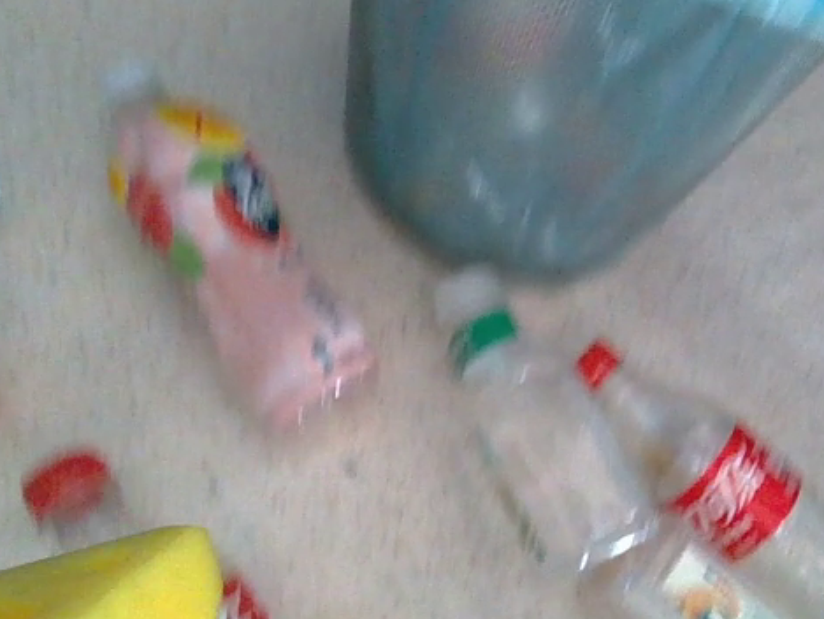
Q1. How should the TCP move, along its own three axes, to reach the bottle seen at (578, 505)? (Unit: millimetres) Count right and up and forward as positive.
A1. [26, -145, 171]

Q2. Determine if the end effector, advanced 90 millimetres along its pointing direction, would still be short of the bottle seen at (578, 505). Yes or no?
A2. yes

